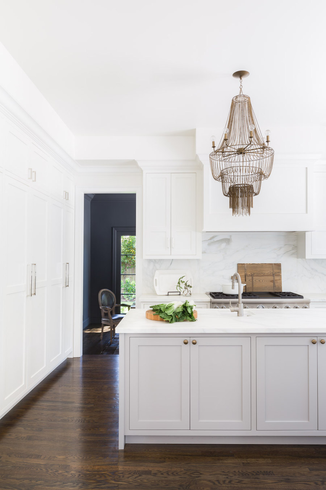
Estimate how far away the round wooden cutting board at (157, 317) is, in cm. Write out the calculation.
Edge pixels: (145, 315), (197, 315)
Physical size ≈ 39.1 cm
Size in pixels = 197 - 145 = 52 px
Focal length ≈ 330 px
Distance from the camera = focal length * physical size / size in pixels = 330 * 39.1 / 52 = 248.1 cm
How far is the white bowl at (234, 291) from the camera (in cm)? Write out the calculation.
Edge pixels: (221, 285), (245, 285)
Physical size ≈ 29.7 cm
Size in pixels = 245 - 221 = 24 px
Distance from the camera = focal length * physical size / size in pixels = 330 * 29.7 / 24 = 408.4 cm
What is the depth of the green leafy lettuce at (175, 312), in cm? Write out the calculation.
Edge pixels: (152, 310), (195, 306)
Physical size ≈ 31.6 cm
Size in pixels = sqrt((195 - 152)^2 + (310 - 306)^2) = 43 px
Distance from the camera = focal length * physical size / size in pixels = 330 * 31.6 / 43 = 242.5 cm
